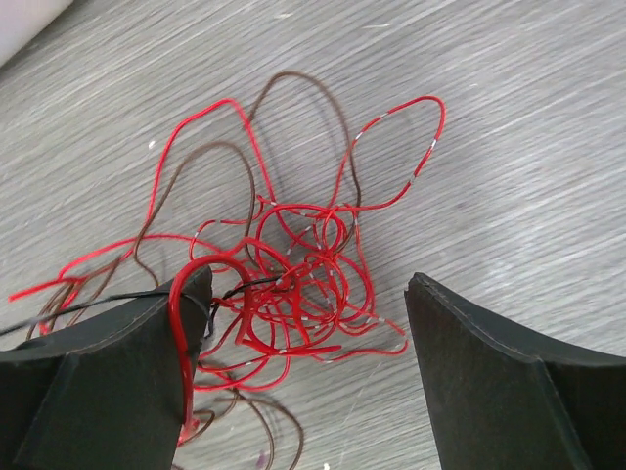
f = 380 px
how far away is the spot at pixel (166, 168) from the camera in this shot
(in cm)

20.2 centimeters

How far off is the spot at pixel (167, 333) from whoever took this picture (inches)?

4.3 inches

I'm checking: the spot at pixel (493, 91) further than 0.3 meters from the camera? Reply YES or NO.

NO

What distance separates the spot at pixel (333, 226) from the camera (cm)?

19.0 centimeters

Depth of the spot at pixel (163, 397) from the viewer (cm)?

10.6 centimeters

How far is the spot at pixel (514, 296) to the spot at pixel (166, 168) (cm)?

18.5 centimeters

